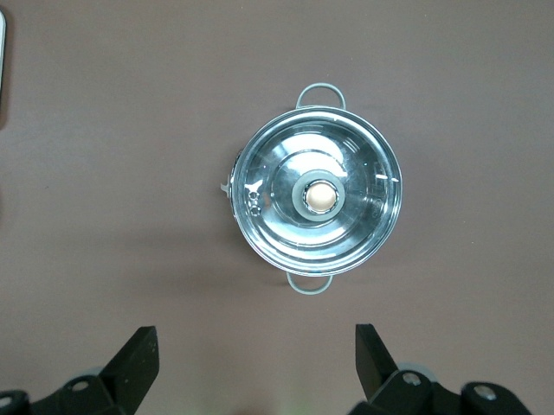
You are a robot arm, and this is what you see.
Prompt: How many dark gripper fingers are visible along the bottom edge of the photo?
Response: Two

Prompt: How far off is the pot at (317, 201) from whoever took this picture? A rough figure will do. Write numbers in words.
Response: Four hundred thirty millimetres.

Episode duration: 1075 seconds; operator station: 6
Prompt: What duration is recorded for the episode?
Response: 1075 seconds

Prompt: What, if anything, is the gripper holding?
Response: Nothing

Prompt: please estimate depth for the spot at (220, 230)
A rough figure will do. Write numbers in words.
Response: Six hundred fourteen millimetres.

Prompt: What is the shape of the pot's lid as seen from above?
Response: Round

